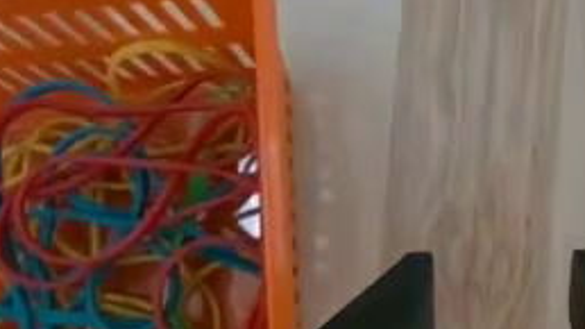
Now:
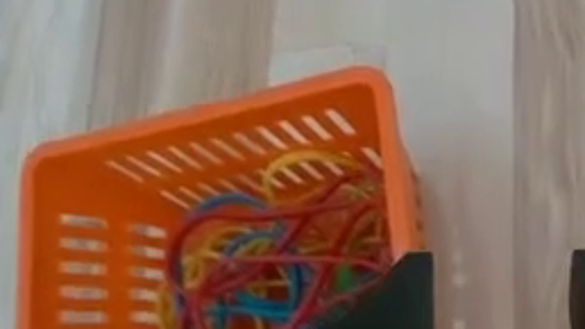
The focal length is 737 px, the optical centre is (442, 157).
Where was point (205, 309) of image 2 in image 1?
[29, 212]
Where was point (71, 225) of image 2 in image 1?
out of view
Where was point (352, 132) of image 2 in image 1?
[219, 25]
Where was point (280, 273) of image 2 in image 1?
[123, 177]
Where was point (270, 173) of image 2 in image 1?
[117, 62]
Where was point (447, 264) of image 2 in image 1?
[316, 179]
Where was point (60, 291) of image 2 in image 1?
out of view
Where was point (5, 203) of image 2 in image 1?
out of view
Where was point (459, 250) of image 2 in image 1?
[327, 165]
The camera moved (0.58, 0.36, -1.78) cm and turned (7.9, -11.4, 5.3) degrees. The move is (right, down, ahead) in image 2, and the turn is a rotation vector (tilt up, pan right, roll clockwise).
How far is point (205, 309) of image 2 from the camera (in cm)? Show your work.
Match in image 1: (29, 212)
Lens distortion: small
Without the rotation = (29, 212) rotated by (-7.9, 11.4, -5.3) degrees = (208, 336)
Shift in y = 336 - 309 = 27 px
Pixels from centre = 336 - 157 = 179 px
Depth = (focal length · move down - pixels from centre · move ahead) / shift = (737 · 0.36 - 179 · (-1.78)) / 27 = (265.32 - (-318.62)) / 27 = 583.94 / 27 = 21.6 cm
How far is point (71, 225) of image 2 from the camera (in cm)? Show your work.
Match in image 1: out of view, so can't triangulate
Depth by eye ≈ 21.5 cm
